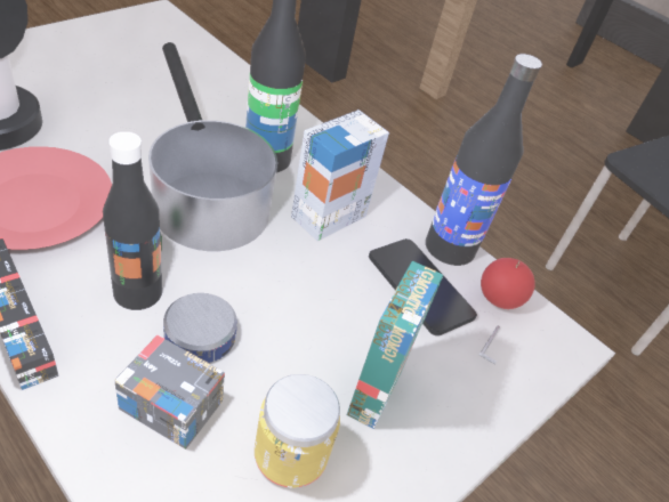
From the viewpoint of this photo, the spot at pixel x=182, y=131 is 89.9 centimetres away.
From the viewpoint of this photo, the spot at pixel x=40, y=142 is 96.3 centimetres away.
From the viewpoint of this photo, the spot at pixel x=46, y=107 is 102.3 centimetres away.
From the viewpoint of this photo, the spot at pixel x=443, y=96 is 287.8 centimetres away.
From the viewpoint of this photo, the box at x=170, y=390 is 64.2 centimetres away.
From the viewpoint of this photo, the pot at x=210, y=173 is 96.9 centimetres away.
